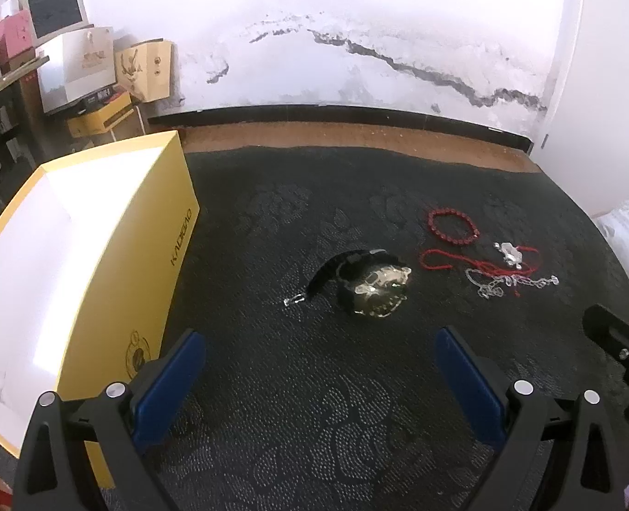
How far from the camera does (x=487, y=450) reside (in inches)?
6.12

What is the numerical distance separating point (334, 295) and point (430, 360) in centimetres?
10.4

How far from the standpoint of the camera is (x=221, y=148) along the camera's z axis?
1291 millimetres

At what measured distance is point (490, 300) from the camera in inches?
9.81

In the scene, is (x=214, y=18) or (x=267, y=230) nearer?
(x=267, y=230)

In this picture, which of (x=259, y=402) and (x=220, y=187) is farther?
(x=220, y=187)

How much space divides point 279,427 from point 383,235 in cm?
21.8

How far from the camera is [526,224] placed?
0.325 metres

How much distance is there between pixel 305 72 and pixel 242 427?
1.526 metres

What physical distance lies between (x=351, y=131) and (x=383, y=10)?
0.702 m

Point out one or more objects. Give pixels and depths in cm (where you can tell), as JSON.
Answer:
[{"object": "silver charm", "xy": [507, 257], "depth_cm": 28.1}, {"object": "silver chain", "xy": [508, 280]}, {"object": "open yellow box", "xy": [150, 246], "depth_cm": 20.3}, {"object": "dark cloth", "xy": [316, 435], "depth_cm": 17.6}, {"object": "red bead bracelet", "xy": [452, 227]}]

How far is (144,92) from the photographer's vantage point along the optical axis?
109.7 cm

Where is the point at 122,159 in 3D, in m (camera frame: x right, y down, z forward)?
(-0.202, -0.099, 0.234)

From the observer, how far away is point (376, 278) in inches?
8.35

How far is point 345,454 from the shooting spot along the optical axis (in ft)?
0.544

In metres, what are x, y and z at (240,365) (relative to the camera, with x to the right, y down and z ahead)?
(-0.059, 0.088, 0.209)

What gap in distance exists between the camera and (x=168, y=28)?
98.0 centimetres

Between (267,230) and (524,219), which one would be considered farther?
(524,219)
